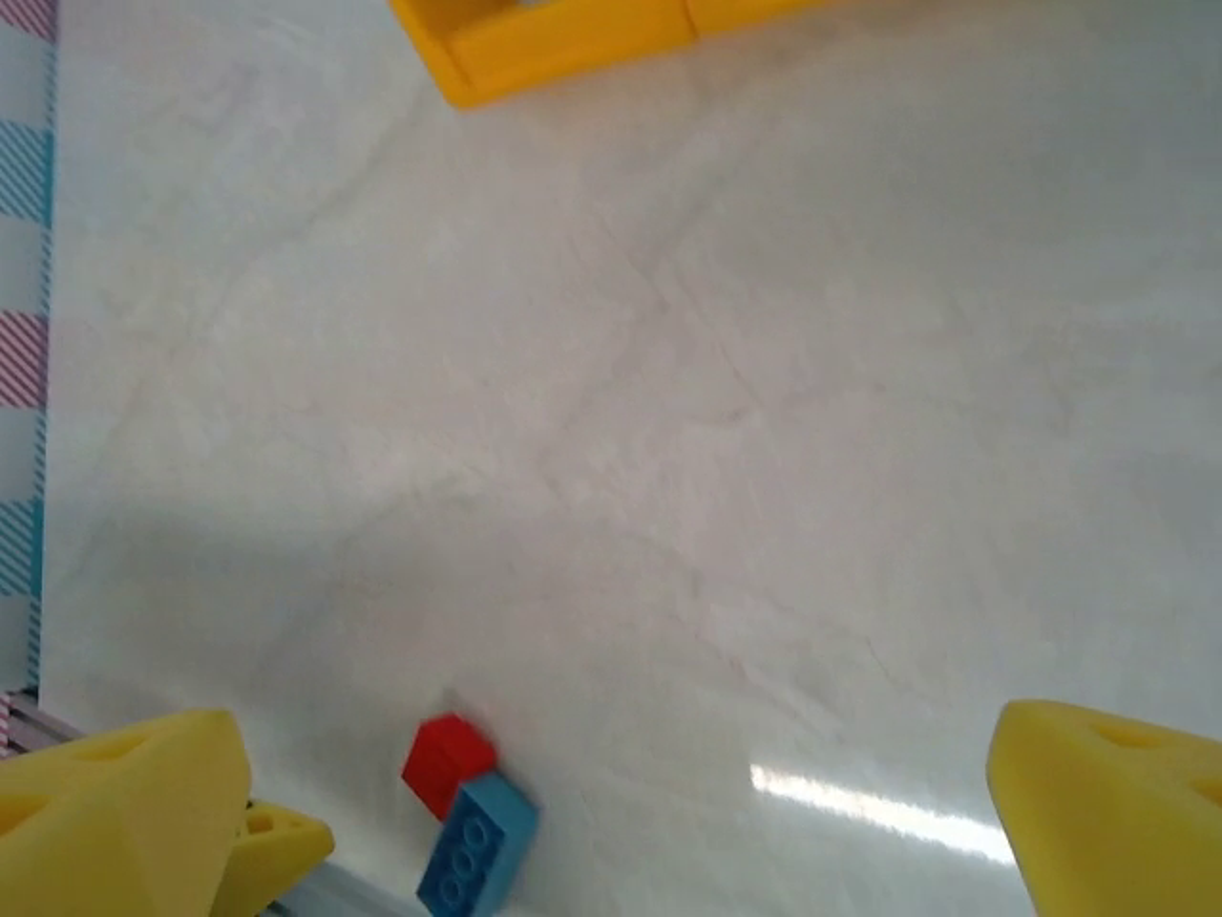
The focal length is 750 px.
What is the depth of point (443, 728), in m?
0.337
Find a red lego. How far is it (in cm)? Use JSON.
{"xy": [451, 753], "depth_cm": 32.6}
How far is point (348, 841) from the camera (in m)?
0.398
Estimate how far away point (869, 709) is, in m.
0.245
